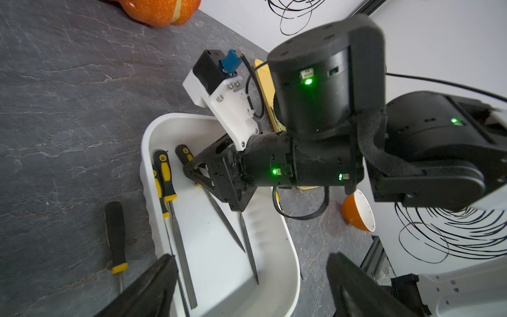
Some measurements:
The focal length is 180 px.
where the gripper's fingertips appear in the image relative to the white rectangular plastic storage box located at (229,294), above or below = above
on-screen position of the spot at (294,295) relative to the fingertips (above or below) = below
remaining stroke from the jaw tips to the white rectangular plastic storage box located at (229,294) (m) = 0.069
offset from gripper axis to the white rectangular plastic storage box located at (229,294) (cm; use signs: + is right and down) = [-2.8, 16.0]
